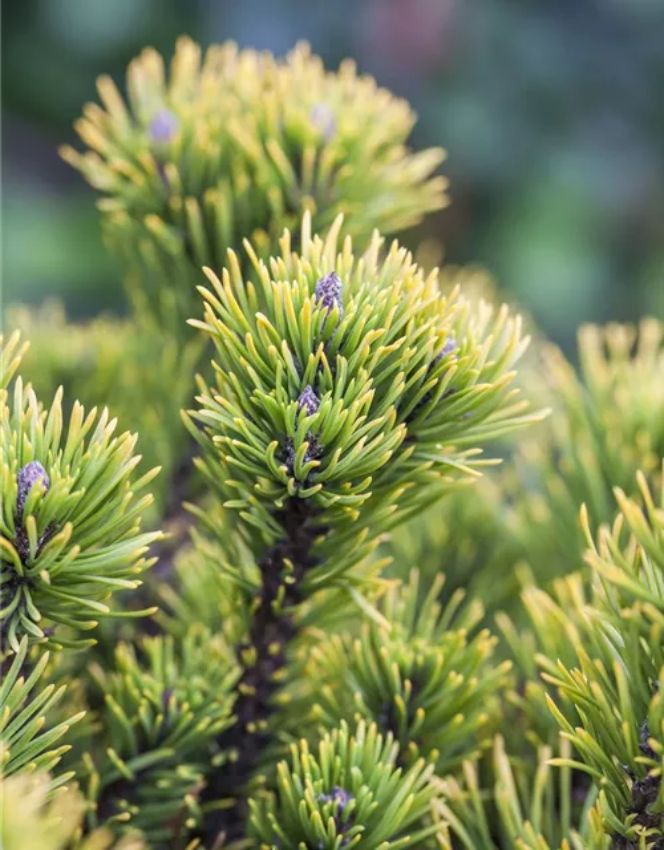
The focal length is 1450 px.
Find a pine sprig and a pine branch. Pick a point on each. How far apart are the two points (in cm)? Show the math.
Pine sprig: pixel (243, 158), depth ≈ 30.3 cm
Pine branch: pixel (264, 662), depth ≈ 27.7 cm
Offset across the image ≈ 10.1 cm
Depth offset = 30.3 − 27.7 = 2.6 cm
Straight-line distance = √(offset across the image² + depth offset²) = √(10.1² + 2.6²) = 10.4 cm
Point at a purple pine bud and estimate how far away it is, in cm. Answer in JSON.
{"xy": [29, 482], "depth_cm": 23.2}
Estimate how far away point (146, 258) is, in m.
0.320
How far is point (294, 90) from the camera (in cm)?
31.3
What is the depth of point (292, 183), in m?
0.305
